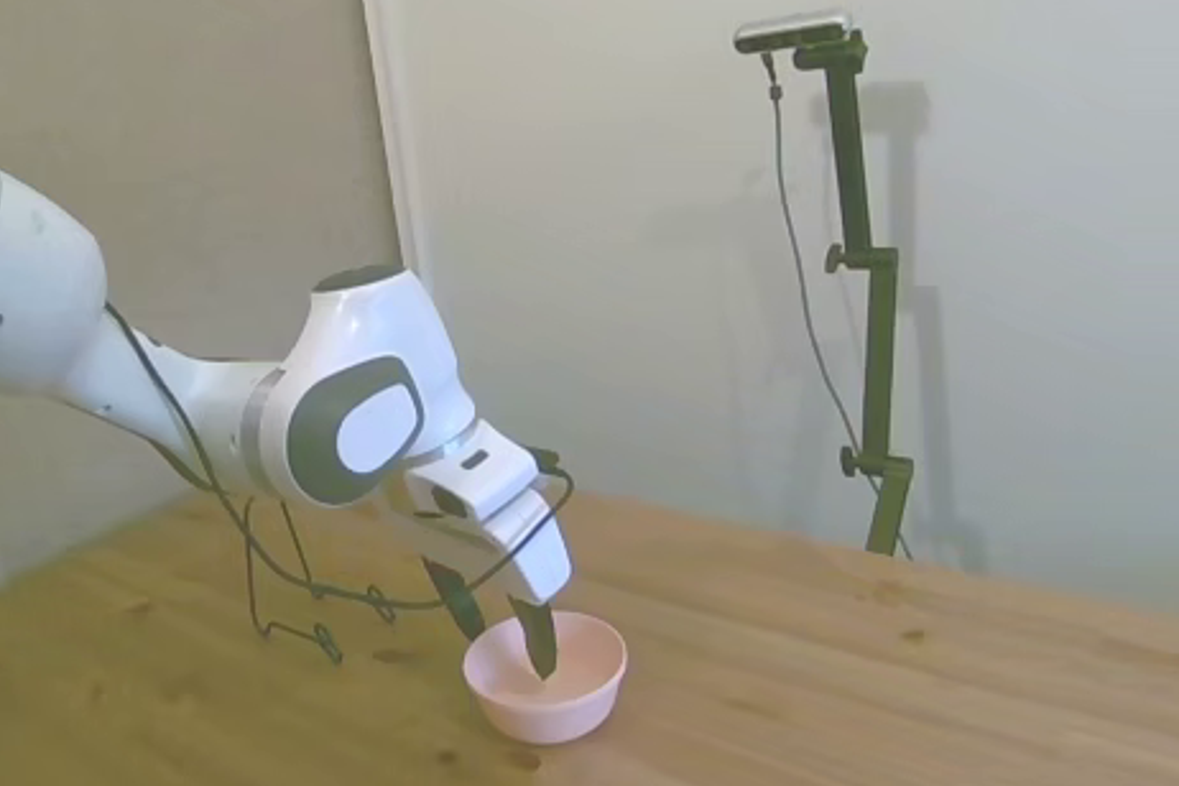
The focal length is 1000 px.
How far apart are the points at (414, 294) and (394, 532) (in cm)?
24.1
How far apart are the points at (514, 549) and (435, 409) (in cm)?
11.1
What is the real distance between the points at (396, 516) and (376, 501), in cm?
2.5
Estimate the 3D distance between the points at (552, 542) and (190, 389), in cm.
27.4
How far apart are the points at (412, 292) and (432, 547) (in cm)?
22.3
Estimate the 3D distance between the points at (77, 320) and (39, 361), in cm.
2.7
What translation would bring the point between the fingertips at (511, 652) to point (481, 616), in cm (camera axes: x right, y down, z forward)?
-2.5, -2.1, 2.9
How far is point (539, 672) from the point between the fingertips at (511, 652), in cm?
4.9
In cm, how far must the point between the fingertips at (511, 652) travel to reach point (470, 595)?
5.7
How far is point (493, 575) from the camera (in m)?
0.74
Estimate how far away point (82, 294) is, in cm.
50.3
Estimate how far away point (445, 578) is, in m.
0.82
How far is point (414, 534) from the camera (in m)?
0.81
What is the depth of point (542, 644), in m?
0.77
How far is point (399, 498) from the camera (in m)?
0.73
